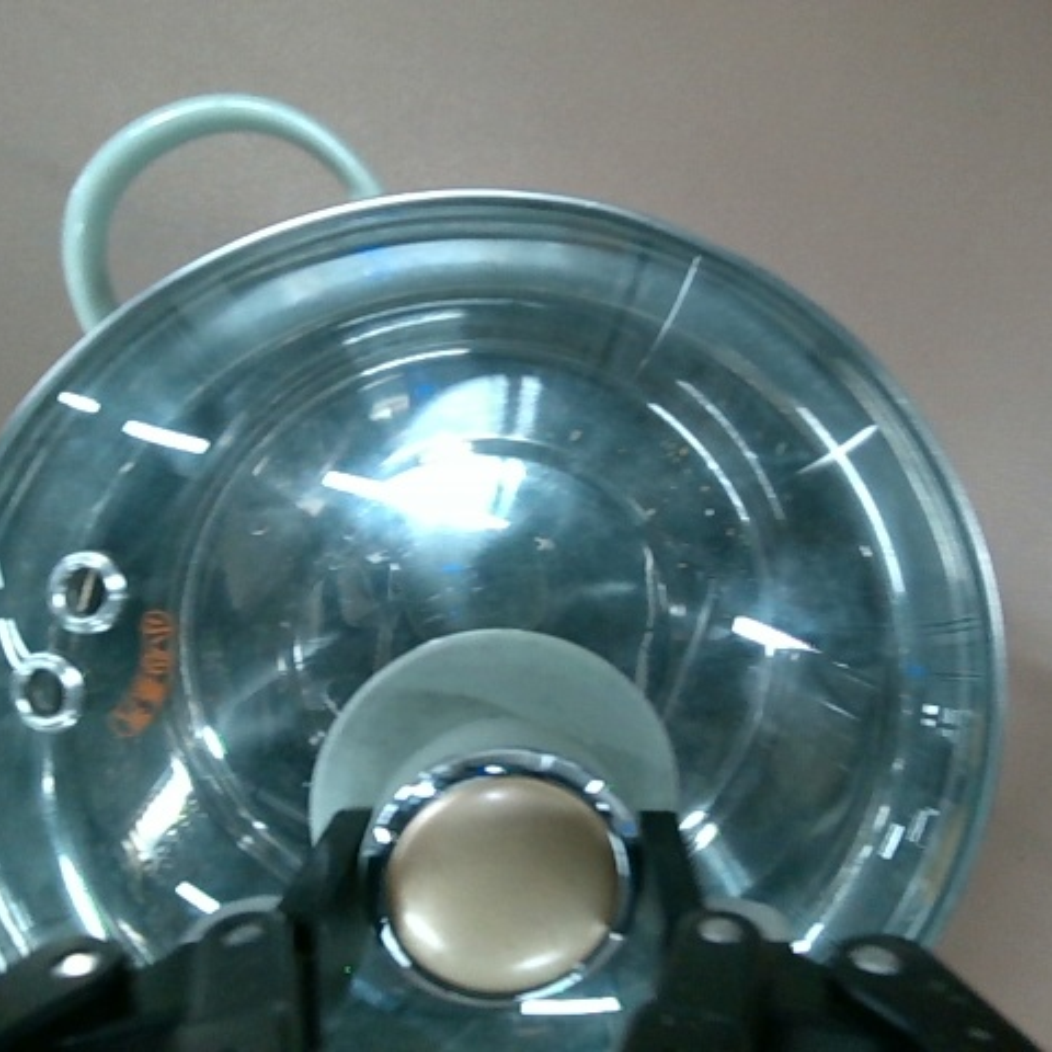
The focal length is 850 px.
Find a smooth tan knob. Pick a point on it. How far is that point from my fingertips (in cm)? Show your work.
Where the fingertips would meet: pixel (501, 856), depth ≈ 16.4 cm
Smooth tan knob: pixel (500, 884), depth ≈ 13.5 cm
Forward = object depth − fingertip depth = 13.5 − 16.4 = -2.9 cm
Right of the fingertips ≈ 0.2 cm
Down from the fingertips ≈ -0.7 cm
Straight-line distance = √(forward² + right² + down²) = √((-2.9)² + 0.2² + (-0.7)²) = 3.0 cm
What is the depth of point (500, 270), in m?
0.175
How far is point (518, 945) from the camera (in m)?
0.135
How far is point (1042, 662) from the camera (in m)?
0.356
